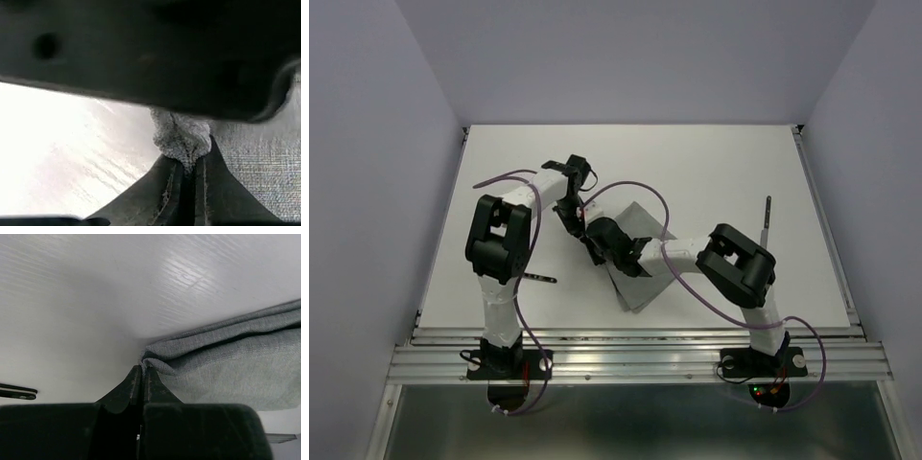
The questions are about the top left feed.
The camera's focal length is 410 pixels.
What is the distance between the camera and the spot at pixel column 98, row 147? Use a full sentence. Seen from the camera, the spot at pixel column 98, row 147 lies at a depth of 16.3 cm.
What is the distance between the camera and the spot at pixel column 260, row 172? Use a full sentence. Seen from the camera, the spot at pixel column 260, row 172 lies at a depth of 14.6 cm.
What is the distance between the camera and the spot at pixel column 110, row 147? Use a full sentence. Seen from the camera, the spot at pixel column 110, row 147 lies at a depth of 16.2 cm.
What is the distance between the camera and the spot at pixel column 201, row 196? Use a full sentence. Seen from the camera, the spot at pixel column 201, row 196 lies at a depth of 9.1 cm.
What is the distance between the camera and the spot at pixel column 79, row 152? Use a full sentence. Seen from the camera, the spot at pixel column 79, row 152 lies at a depth of 16.4 cm.
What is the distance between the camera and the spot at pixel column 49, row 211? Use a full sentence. Seen from the camera, the spot at pixel column 49, row 211 lies at a depth of 16.6 cm.
